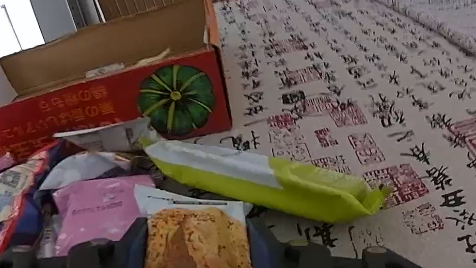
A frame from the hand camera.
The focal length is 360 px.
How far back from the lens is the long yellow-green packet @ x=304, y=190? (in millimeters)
It's 170 mm away.

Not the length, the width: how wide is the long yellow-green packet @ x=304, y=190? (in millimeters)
Around 25 mm across.

